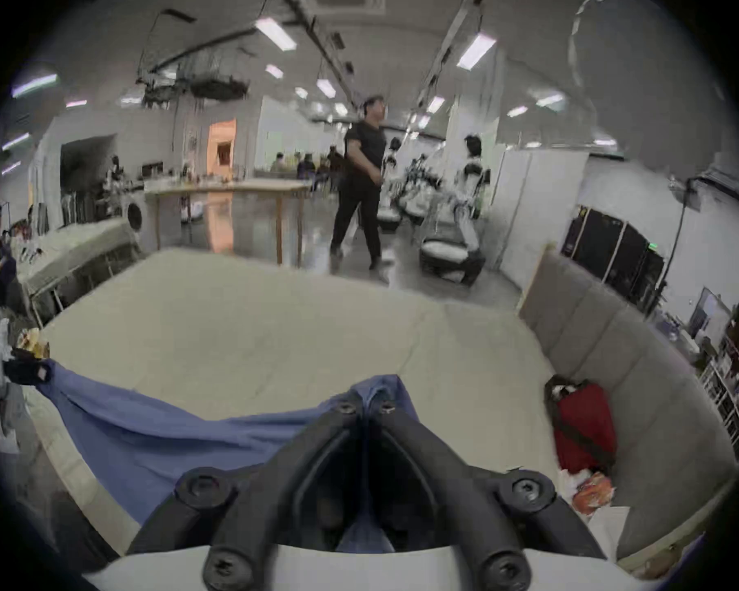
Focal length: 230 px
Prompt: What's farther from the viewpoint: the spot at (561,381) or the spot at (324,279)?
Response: The spot at (324,279).

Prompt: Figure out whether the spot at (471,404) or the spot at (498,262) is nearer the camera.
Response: The spot at (471,404).

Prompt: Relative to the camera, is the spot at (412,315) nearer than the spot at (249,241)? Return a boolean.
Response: True

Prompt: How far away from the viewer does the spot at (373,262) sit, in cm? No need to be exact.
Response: 252cm.

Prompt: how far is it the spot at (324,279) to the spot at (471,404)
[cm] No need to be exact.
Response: 76cm.

